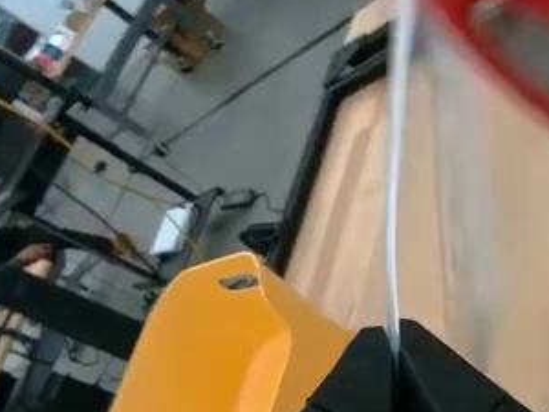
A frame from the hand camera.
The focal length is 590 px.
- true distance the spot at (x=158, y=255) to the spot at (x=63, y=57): 1.6 meters
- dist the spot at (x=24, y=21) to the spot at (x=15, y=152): 2.3 meters
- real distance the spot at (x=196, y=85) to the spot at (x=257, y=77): 1.1 meters
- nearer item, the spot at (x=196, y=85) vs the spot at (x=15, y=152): the spot at (x=15, y=152)
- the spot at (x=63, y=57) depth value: 3.9 meters
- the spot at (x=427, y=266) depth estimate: 0.5 meters
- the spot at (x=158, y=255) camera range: 3.2 meters
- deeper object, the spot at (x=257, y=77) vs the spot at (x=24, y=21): the spot at (x=24, y=21)
